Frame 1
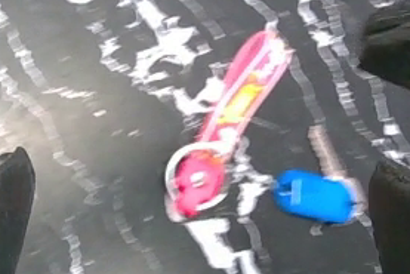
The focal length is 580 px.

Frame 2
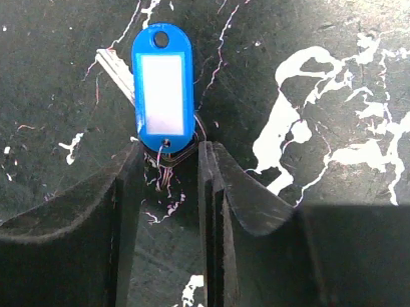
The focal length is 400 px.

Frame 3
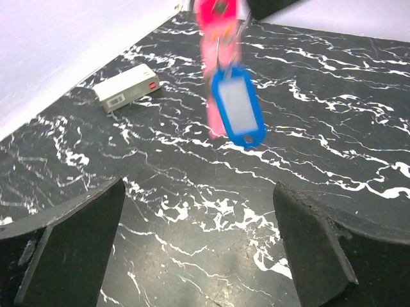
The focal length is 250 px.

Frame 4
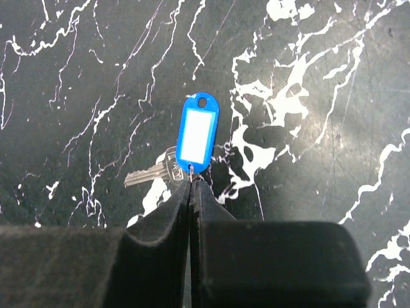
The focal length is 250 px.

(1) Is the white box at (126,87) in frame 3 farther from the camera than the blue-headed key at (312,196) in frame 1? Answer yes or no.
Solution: yes
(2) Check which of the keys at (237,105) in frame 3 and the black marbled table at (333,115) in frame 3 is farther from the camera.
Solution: the black marbled table
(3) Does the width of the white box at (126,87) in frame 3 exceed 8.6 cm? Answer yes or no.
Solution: no
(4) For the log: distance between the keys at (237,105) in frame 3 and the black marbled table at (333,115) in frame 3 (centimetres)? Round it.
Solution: about 32 cm
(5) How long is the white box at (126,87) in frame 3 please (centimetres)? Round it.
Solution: about 11 cm
